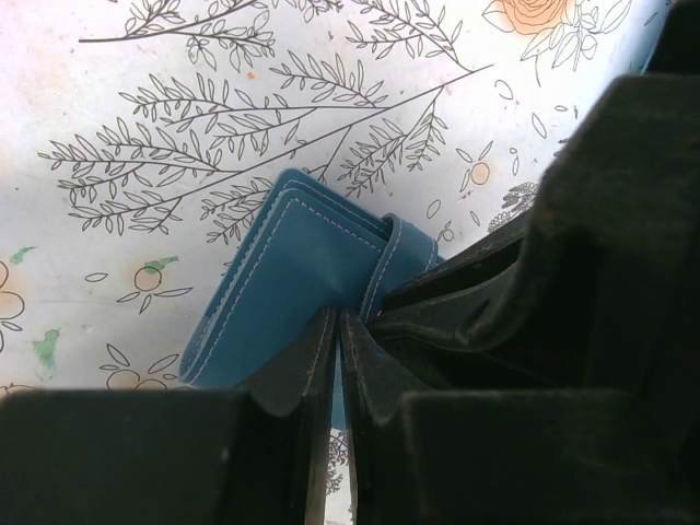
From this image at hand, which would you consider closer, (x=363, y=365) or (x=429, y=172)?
(x=363, y=365)

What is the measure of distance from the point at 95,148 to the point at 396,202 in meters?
0.10

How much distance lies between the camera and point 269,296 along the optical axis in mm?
139

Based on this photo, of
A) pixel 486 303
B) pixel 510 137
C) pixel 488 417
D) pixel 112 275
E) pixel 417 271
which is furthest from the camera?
pixel 510 137

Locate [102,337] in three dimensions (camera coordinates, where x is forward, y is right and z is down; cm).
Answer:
(13.6, -7.7, 2.3)

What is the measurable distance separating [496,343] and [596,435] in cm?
3.3

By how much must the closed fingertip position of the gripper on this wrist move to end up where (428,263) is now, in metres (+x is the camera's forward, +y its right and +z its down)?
(0.007, 0.033, -0.019)

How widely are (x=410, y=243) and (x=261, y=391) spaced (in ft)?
0.30

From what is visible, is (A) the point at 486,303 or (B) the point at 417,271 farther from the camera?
(B) the point at 417,271

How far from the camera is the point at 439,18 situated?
151mm

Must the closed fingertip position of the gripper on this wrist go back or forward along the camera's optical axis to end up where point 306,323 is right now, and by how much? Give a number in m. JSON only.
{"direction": "back", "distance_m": 0.026}

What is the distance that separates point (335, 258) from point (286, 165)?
35mm

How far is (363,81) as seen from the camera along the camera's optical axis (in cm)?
14.7

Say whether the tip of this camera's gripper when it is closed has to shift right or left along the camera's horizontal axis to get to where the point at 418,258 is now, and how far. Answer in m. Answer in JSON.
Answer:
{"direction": "right", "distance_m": 0.029}

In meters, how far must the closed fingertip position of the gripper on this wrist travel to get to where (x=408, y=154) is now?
0.07

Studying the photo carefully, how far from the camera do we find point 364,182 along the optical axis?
0.16 metres

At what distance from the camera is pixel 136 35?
4.67 inches

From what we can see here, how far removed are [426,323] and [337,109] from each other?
84mm

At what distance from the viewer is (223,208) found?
5.52 inches

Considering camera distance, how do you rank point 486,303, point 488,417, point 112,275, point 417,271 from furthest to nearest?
point 417,271 > point 112,275 > point 486,303 > point 488,417

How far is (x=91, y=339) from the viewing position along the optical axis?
135 mm

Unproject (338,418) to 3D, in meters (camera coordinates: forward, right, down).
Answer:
(0.170, -0.001, 0.060)

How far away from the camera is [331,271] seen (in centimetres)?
14.6

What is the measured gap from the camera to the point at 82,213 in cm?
12.5

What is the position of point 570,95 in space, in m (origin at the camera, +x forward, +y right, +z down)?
(0.183, 0.099, -0.074)

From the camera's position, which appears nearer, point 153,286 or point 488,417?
point 488,417

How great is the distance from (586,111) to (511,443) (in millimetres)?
203
